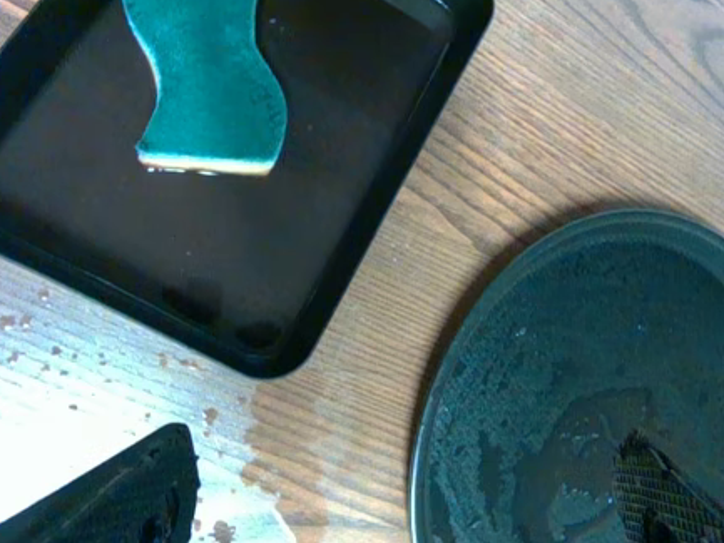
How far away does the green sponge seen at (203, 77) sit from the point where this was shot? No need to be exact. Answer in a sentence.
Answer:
Along the camera's viewing axis, the green sponge seen at (203, 77) is 28 centimetres out.
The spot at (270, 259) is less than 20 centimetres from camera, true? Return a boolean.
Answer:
False
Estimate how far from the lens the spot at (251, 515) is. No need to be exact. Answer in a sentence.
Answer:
The spot at (251, 515) lies at roughly 31 centimetres from the camera.
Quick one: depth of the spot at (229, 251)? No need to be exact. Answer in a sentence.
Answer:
The spot at (229, 251) lies at roughly 30 centimetres from the camera.
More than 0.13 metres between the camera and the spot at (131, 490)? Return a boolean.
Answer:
False
